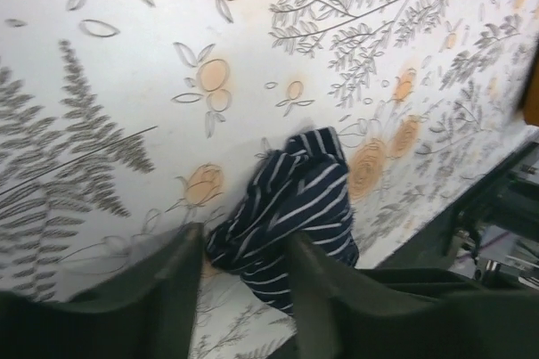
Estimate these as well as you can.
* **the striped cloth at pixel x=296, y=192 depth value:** 146 millimeters
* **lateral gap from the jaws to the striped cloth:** Right by 22 millimeters
